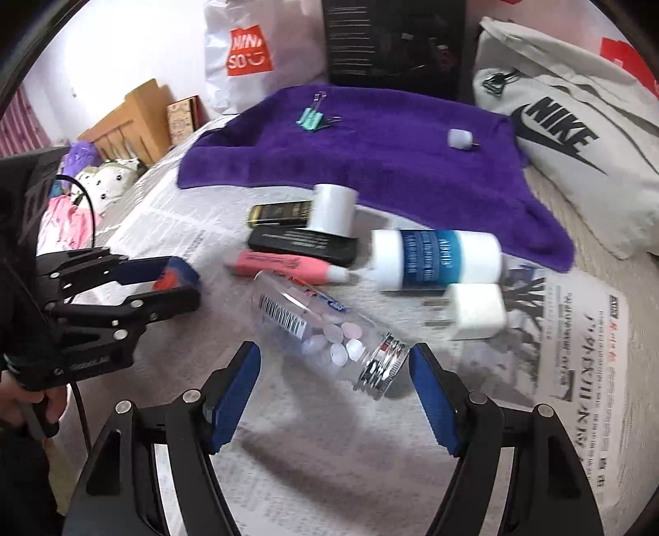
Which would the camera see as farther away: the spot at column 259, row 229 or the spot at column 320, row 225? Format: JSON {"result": "spot at column 259, row 229"}
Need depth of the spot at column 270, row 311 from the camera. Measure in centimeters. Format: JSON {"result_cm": 12.5}
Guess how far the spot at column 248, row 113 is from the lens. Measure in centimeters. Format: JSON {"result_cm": 27.3}
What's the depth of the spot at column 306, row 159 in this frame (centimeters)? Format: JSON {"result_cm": 18.6}
